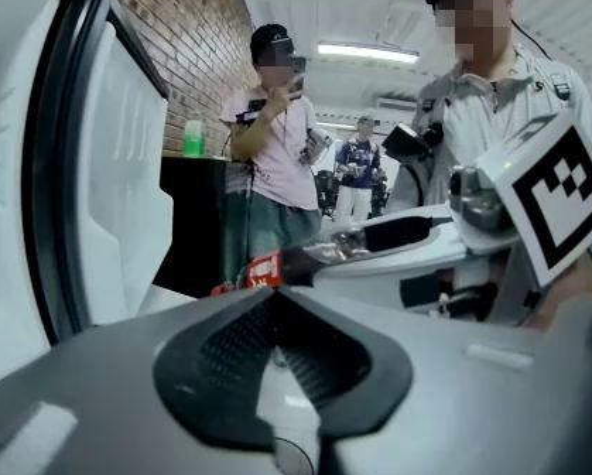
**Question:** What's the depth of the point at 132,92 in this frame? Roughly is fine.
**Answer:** 23 cm from the camera.

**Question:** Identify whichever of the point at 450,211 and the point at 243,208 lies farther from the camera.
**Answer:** Probably the point at 243,208.

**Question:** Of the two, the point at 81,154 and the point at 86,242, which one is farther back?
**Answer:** The point at 86,242, it's more distant.

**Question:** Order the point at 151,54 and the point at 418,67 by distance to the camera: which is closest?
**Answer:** The point at 151,54 is the nearer one.

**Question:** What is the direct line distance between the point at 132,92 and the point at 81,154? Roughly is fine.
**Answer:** Approximately 19 cm.

